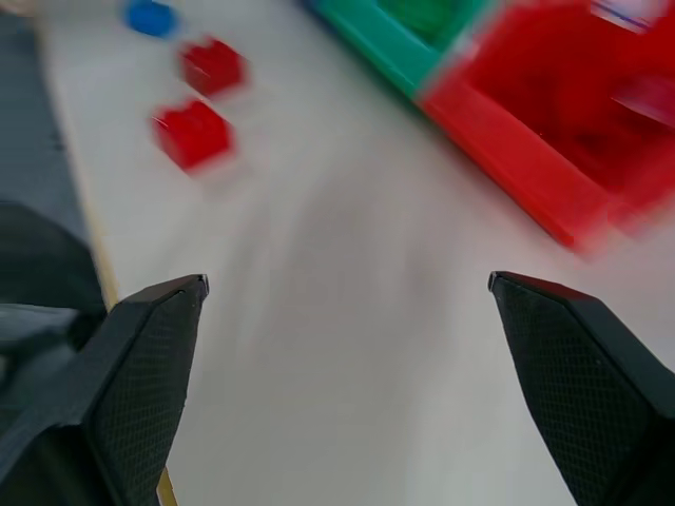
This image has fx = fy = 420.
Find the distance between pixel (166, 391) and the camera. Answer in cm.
7.5
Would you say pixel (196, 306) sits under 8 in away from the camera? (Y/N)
Y
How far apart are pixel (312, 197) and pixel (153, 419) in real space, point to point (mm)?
177
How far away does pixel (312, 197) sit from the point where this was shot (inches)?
9.3
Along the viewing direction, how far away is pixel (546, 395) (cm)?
7.8
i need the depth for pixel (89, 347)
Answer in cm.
6.5
